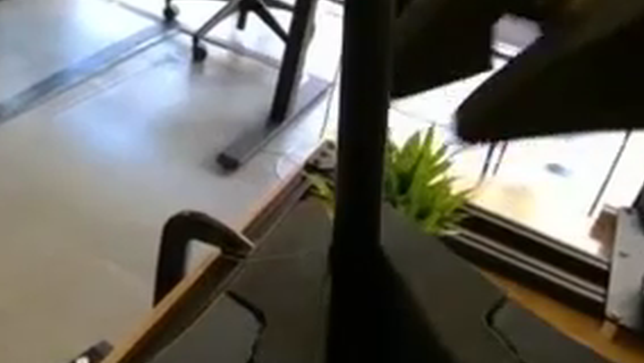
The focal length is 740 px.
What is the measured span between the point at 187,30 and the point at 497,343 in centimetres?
302.8

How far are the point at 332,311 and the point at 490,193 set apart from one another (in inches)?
30.77

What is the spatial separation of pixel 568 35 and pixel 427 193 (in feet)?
1.313

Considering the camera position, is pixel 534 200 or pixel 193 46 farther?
pixel 193 46

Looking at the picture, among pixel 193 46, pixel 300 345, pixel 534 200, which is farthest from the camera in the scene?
pixel 193 46

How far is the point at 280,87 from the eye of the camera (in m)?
2.477

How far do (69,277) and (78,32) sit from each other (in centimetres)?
134.9

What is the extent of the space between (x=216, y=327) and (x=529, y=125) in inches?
6.20

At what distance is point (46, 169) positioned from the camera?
81.24 inches

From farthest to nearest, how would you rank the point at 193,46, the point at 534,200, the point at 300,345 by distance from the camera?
the point at 193,46 → the point at 534,200 → the point at 300,345

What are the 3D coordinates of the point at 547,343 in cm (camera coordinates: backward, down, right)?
(-6.8, 1.4, 2.0)

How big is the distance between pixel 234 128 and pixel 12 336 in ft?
3.544

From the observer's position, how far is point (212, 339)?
2.59 inches

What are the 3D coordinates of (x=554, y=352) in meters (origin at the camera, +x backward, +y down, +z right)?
(-0.066, 0.015, 0.020)

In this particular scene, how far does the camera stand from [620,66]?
0.212 meters

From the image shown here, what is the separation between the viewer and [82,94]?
2.416 m

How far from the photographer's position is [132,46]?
2.762 meters

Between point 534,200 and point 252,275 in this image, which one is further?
point 534,200

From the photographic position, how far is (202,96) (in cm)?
258.9

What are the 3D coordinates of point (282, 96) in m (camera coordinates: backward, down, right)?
(-2.481, -0.292, -0.140)

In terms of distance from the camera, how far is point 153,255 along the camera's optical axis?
6.168 ft

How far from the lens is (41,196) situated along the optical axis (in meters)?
1.968
